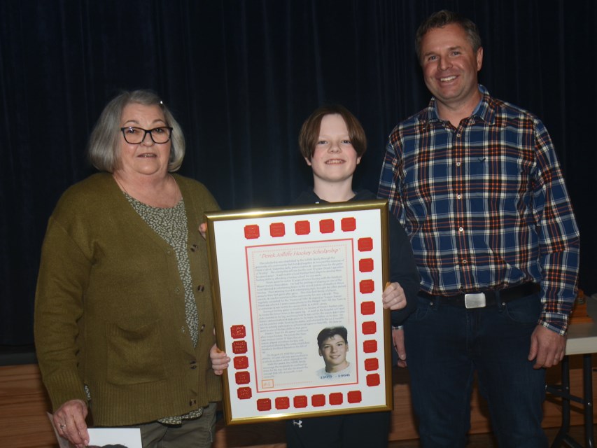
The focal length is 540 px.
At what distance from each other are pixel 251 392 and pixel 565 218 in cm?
132

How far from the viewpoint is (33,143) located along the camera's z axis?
3.00 meters

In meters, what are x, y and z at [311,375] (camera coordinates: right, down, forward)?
(0.04, 0.53, 1.90)

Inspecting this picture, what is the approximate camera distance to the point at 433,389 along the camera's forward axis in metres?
2.14

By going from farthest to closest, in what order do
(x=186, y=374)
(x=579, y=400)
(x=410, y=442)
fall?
(x=410, y=442) → (x=579, y=400) → (x=186, y=374)

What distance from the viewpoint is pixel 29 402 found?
3069mm

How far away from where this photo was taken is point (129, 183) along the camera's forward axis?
1.88 meters

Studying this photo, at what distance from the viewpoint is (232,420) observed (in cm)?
191

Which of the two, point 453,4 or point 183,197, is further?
point 453,4

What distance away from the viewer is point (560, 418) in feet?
11.3

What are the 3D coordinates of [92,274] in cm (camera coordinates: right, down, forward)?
(-67, 17, 178)

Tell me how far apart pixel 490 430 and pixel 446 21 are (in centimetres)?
251

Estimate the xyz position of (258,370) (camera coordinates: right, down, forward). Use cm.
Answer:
(-14, 51, 188)

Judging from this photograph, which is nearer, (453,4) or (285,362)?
(285,362)

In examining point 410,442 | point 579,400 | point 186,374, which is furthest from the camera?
point 410,442

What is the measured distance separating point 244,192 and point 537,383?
183 centimetres

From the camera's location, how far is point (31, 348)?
10.2 ft

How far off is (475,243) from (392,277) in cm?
37

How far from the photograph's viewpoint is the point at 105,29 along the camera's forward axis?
2.96m

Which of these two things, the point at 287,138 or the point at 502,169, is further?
the point at 287,138

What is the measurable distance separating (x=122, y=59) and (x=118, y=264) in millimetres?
1656

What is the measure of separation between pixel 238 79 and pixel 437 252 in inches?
63.6

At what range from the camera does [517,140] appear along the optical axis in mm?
2073
